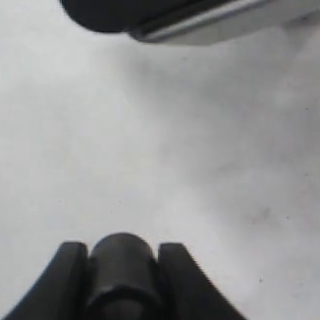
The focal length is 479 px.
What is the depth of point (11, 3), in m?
0.27
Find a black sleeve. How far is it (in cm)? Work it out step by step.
Position in the image: (121, 300)
Endpoints: (82, 306), (163, 299)
Size in pixels = √((163 − 82)² + (306 − 299)²) = 81 px
Real size ≈ 1.6 cm
Distance = focal length × real size ÷ size in pixels = 479 × 1.6 ÷ 81 = 9.5 cm
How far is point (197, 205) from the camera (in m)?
0.20
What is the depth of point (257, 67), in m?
0.21
